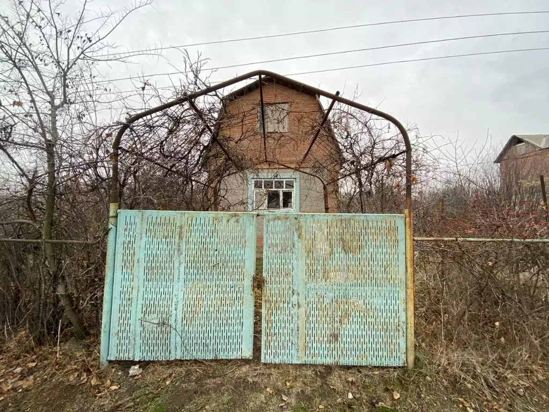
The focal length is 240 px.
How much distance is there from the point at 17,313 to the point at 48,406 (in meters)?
1.47

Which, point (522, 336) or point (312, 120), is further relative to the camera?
point (312, 120)

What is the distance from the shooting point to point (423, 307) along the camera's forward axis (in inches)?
131

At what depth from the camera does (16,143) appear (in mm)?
2668

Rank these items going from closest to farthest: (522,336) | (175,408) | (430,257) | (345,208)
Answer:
(175,408) < (522,336) < (430,257) < (345,208)

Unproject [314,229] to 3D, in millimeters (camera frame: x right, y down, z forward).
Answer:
(437, 252, 2643)

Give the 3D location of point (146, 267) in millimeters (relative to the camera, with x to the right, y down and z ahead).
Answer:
(-1346, 652, 2574)

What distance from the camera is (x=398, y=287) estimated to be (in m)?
2.57

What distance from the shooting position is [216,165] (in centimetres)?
492

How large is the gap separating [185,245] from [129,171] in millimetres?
1262

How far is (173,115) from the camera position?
2.96m

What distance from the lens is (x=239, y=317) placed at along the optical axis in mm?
2574

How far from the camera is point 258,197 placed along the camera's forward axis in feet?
27.5

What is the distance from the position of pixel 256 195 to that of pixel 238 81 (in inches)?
163

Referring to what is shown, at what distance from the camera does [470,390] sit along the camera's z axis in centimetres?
236

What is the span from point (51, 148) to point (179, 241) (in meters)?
1.87

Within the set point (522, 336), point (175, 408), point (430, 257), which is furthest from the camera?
point (430, 257)

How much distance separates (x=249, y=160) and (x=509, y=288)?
14.5 feet

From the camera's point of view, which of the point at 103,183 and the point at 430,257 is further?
the point at 430,257

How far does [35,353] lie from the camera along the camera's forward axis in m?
2.84

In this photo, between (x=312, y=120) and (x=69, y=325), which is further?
(x=312, y=120)

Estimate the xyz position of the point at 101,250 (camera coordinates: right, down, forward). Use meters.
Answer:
(-2.03, 0.52, 2.86)

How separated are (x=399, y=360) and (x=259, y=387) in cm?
146
